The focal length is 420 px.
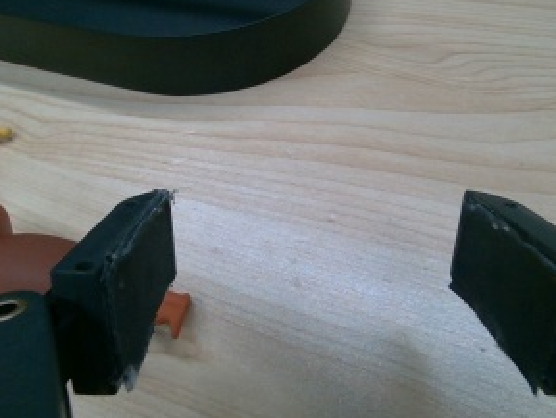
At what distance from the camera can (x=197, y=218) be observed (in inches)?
5.83

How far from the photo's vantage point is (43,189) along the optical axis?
16.0 centimetres

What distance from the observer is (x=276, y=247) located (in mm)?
140

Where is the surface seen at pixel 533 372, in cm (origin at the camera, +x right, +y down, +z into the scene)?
(4.4, 2.8, 7.2)

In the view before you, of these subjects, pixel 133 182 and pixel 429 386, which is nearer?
pixel 429 386

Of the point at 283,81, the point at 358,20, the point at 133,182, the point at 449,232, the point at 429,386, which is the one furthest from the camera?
the point at 358,20

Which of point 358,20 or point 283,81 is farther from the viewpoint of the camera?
point 358,20

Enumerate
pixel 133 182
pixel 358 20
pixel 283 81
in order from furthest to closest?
pixel 358 20
pixel 283 81
pixel 133 182

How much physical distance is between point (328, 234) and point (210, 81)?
86 mm

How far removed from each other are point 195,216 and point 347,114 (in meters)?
0.075

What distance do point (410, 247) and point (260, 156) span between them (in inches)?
2.55

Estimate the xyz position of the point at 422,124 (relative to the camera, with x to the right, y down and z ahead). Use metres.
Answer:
(0.058, -0.034, 0.166)

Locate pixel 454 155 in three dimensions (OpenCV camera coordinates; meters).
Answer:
(0.067, -0.020, 0.157)

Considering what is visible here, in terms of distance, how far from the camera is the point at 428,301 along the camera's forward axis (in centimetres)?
12.6

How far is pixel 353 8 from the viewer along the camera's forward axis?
21.3 centimetres

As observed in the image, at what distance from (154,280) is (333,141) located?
0.099m

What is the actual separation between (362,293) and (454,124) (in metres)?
0.083

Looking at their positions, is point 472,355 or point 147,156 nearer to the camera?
point 472,355

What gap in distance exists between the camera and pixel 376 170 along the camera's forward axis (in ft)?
0.508

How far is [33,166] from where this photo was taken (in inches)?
6.58

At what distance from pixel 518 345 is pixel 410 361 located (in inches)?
1.78

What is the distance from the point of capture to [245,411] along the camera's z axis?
113 mm

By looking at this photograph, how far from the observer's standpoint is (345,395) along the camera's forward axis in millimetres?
114
